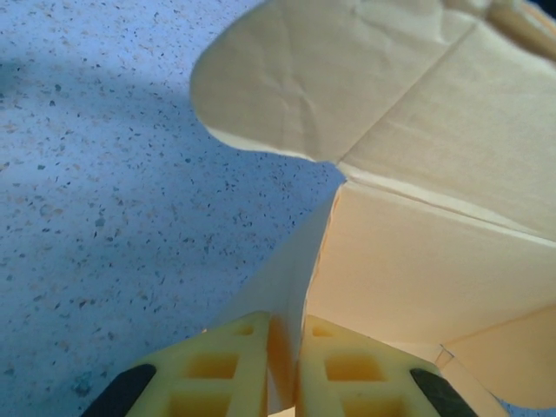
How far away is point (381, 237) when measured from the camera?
0.336ft

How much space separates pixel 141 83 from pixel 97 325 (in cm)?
14.7

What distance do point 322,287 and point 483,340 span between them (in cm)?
10.6

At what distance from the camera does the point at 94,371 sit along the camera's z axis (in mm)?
139

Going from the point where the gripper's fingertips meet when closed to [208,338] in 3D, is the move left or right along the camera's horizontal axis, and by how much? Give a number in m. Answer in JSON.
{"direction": "left", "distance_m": 0.017}

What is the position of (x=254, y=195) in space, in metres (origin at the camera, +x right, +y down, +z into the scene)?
(-0.015, -0.008, 0.217)

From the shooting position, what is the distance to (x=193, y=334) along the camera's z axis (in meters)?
0.163

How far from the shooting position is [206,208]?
0.197 meters

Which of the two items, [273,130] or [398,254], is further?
[398,254]

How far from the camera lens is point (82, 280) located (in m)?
0.151

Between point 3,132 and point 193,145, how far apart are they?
9.4 centimetres

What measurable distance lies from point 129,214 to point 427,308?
150 millimetres

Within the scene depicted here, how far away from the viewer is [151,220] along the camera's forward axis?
178mm

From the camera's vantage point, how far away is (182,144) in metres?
0.209

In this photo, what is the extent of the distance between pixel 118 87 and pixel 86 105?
0.080ft

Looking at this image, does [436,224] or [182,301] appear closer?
[436,224]

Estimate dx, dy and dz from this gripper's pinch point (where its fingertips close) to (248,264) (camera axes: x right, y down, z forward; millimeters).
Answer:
(-18, -2, 101)

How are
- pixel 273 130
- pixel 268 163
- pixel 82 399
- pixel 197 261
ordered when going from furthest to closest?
1. pixel 268 163
2. pixel 197 261
3. pixel 82 399
4. pixel 273 130

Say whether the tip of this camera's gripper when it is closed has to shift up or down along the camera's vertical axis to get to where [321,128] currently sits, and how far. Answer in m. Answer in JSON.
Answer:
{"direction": "up", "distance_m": 0.050}

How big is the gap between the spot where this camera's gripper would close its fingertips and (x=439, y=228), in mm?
55

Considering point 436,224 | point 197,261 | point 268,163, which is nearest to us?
point 436,224

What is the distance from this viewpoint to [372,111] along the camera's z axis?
0.065m

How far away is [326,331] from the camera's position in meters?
0.079

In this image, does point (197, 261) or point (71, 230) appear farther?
point (197, 261)

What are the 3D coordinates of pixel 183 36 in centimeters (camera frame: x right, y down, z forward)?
(-7.1, -12.9, 25.2)

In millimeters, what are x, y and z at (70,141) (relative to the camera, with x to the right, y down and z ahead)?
(-109, -35, 177)

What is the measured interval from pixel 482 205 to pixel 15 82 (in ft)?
0.729
